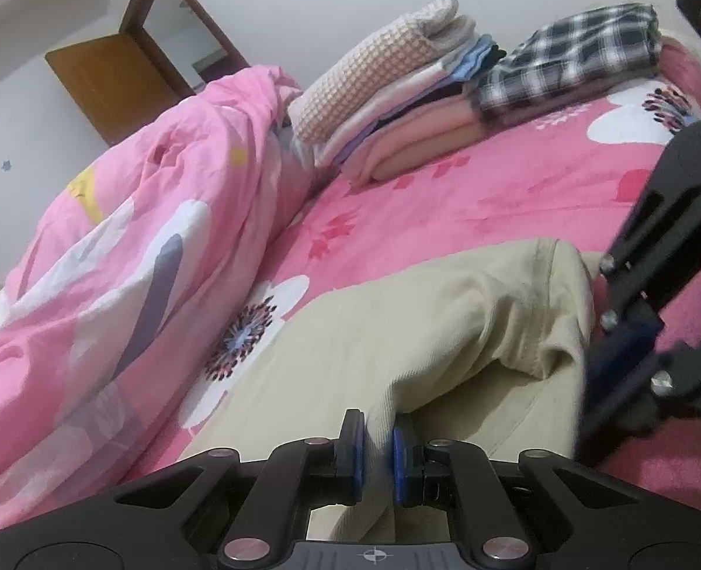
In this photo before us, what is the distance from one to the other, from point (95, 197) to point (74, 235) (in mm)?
91

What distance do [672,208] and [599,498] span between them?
12.5cm

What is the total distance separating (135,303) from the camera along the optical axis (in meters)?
0.463

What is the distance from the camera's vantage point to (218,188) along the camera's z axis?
2.057 feet

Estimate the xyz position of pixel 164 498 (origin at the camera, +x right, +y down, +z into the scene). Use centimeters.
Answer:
(-3.9, 4.2, 7.6)

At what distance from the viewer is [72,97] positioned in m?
2.001

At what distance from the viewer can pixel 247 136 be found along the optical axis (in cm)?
79.7

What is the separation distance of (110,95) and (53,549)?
9.158ft

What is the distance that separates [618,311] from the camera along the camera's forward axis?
0.143 m

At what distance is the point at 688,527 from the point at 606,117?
0.449 meters

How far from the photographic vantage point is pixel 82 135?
88.76 inches

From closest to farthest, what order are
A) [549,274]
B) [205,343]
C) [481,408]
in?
[481,408] → [549,274] → [205,343]

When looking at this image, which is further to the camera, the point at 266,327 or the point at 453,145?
the point at 453,145

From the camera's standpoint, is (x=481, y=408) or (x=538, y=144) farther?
(x=538, y=144)

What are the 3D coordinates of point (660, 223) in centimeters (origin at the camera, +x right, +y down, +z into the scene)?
(12.2, -2.7, 14.1)

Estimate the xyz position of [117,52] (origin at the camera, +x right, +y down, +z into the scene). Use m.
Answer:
(-1.549, -1.560, 2.302)

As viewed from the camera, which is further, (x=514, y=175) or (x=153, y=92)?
(x=153, y=92)

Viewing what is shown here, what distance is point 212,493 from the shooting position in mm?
77

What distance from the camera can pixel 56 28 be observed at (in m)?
2.093

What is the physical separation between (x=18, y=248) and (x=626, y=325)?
2794 mm

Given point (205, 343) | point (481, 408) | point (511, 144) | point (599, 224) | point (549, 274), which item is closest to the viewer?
point (481, 408)

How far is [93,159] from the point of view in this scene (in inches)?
90.29

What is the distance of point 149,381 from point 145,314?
79 millimetres
